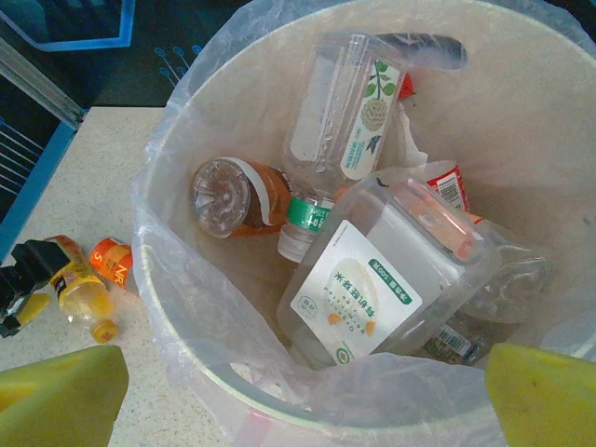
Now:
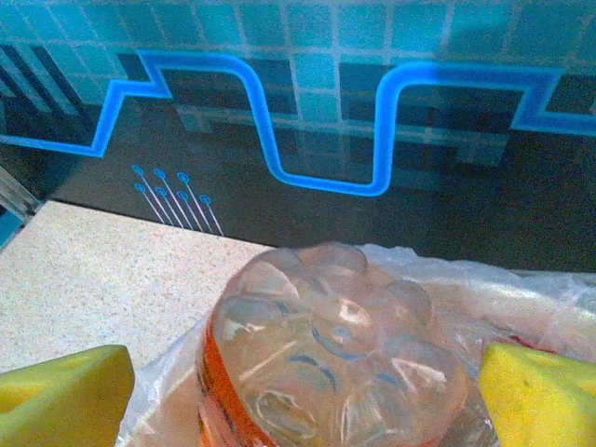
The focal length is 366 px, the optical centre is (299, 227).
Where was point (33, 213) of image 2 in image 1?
[82, 120]
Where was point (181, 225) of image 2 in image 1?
hidden
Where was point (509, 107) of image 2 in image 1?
out of view
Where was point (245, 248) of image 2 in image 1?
hidden
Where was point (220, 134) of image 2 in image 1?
out of view
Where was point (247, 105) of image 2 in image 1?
out of view
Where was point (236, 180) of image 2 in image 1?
hidden
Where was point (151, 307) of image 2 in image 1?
hidden
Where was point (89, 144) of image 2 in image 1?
[117, 34]
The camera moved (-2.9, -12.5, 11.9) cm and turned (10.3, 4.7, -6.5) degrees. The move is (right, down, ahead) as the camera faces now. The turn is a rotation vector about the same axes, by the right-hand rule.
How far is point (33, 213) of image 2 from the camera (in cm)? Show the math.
Match in image 1: (82, 120)
Lens distortion: small
Without the rotation = (82, 120) rotated by (-10.3, -4.7, 6.5) degrees = (60, 159)
Disparity in y = 159 - 213 = -54 px
Pixels from centre = 159 - 227 = -68 px
Depth = (focal length * move down - pixels from centre * move ahead) / disparity = (366 * (-12.5) - (-68) * 11.9) / (-54) = (-4575 - (-809.2)) / (-54) = -3765.8 / (-54) = 69.7 cm
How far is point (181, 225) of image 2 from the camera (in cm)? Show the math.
Match in image 1: hidden, so can't triangulate
Depth by eye: about 57.9 cm
